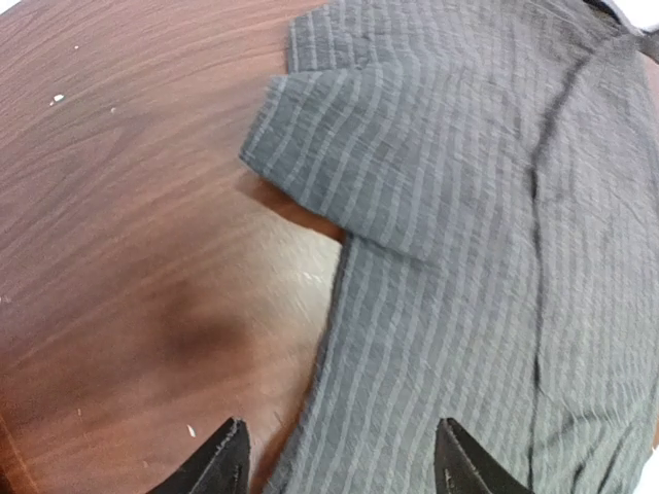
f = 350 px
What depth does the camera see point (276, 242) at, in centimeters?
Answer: 18.3 cm
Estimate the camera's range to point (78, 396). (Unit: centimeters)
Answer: 15.0 cm
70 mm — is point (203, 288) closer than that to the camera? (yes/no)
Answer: No
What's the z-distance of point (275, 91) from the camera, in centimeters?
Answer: 18.4 cm
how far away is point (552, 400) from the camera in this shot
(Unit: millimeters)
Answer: 184 mm
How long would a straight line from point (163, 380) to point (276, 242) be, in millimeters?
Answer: 98 mm
